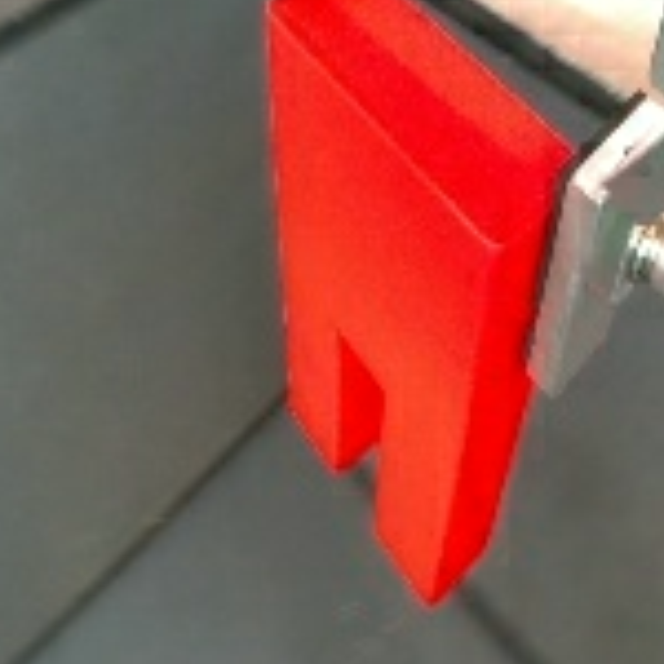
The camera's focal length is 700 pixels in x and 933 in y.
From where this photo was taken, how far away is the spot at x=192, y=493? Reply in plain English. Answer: About 43.5 cm.
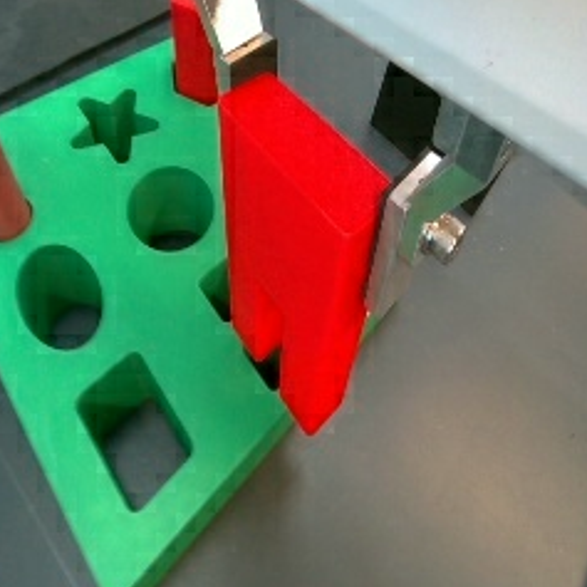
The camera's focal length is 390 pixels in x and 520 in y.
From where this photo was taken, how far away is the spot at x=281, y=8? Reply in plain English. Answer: About 44.7 cm.
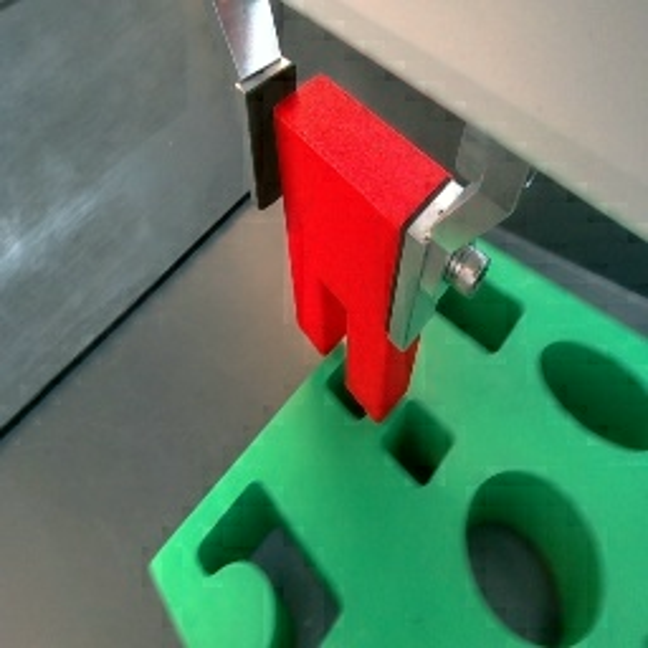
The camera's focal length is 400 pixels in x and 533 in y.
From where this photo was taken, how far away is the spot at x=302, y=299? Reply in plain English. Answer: About 19.3 cm.
